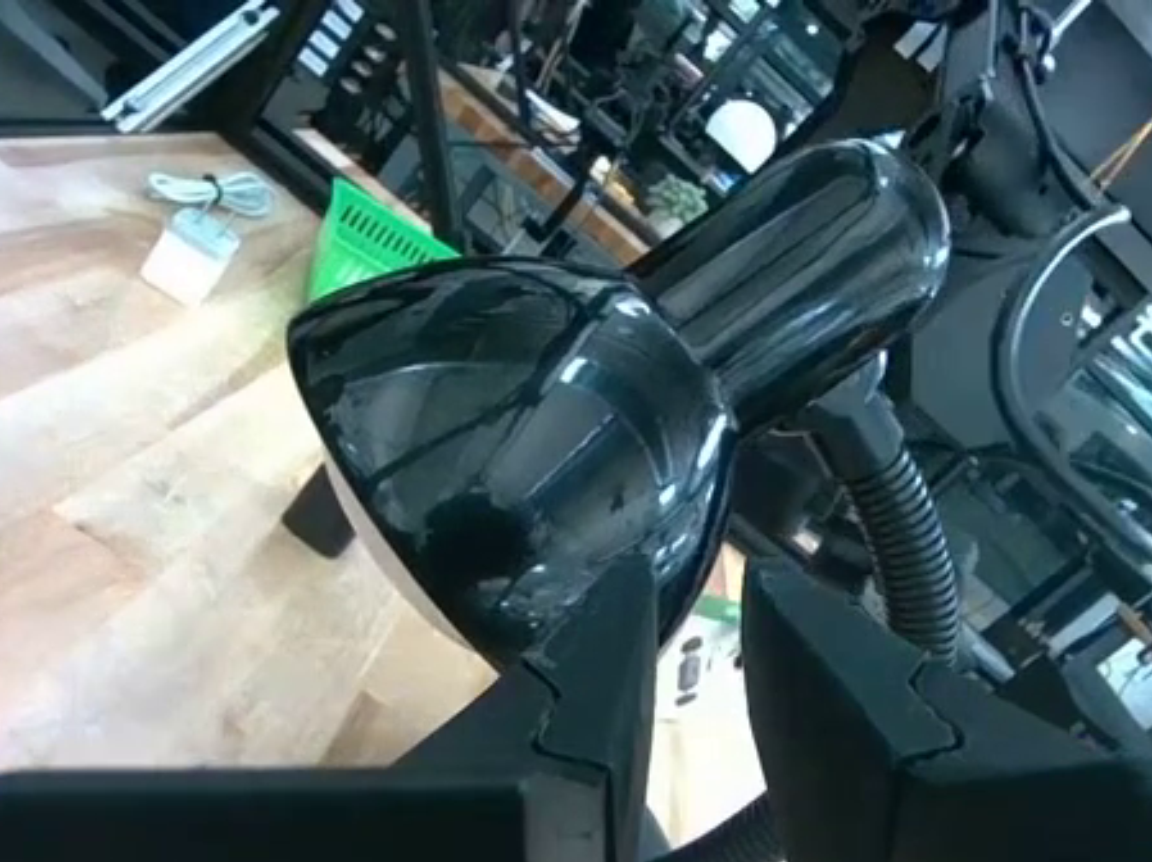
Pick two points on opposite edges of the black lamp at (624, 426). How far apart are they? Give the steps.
True span ~ 13.5 cm
Endpoints: (346, 510), (877, 351)
Span in pixels = sqrt((877 - 346)**2 + (510 - 351)**2) = 554 px
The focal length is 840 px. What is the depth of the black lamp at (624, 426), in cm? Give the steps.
Depth = focal length * true span / span in pixels = 840 * 13.5 / 554 = 20.5 cm
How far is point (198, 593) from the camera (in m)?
0.318
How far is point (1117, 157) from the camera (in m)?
3.928
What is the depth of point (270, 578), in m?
0.349
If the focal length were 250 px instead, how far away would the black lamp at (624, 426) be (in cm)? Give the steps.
Depth = focal length * true span / span in pixels = 250 * 13.5 / 554 = 6.1 cm
